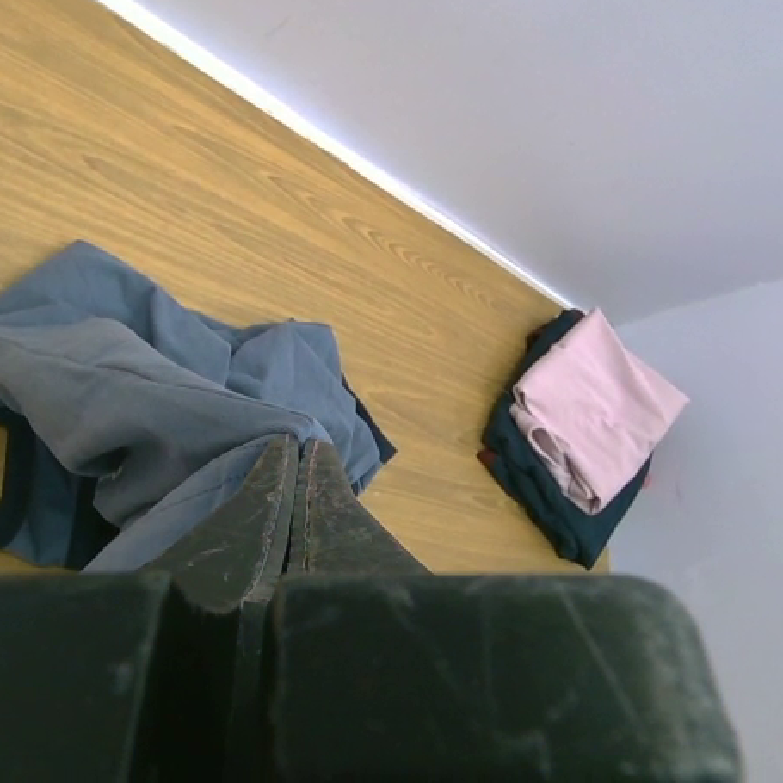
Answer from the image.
Prompt: Tell me if the cloth at [594, 412] would slide into a 30 cm opening without touching the sides.
Response: yes

Prompt: What depth would a depth sensor at the camera report for the cloth at [594, 412]? (Unit: centimetres)
Response: roughly 76.6 cm

